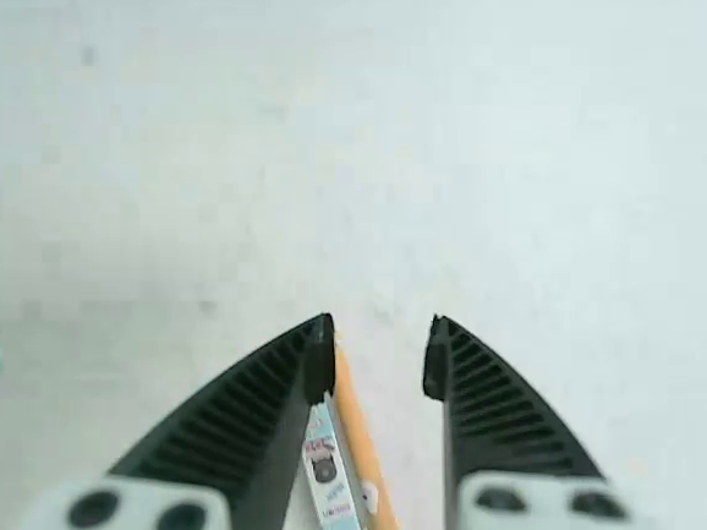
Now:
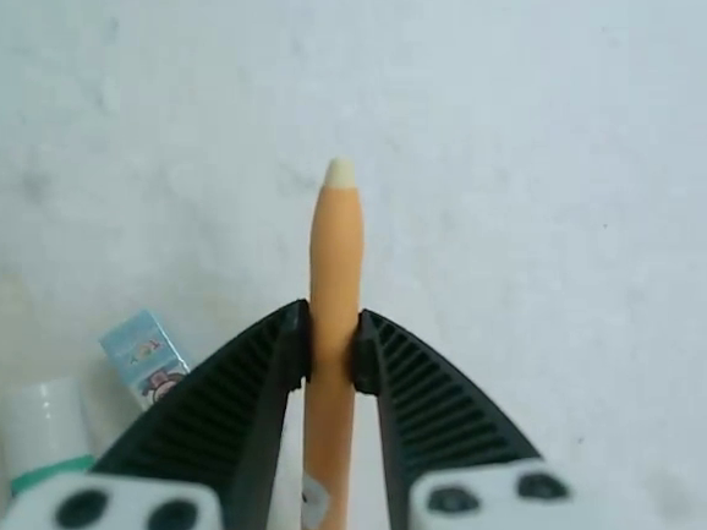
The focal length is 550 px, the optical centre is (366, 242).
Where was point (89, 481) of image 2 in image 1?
on the gripper
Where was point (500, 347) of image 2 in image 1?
hidden
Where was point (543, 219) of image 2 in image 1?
[562, 365]
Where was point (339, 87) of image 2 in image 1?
[424, 247]
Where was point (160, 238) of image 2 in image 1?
hidden
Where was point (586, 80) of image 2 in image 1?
[608, 258]
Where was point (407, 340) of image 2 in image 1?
on the gripper
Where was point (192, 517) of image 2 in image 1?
on the gripper
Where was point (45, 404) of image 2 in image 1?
hidden
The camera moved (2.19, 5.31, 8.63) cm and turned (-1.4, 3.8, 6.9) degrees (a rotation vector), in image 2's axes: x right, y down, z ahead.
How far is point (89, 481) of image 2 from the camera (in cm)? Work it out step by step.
Match in image 1: it moves with the camera, so can't triangulate
Depth ≈ 7.5 cm
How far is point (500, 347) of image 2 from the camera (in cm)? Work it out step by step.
Match in image 1: hidden, so can't triangulate
Depth ≈ 18.6 cm
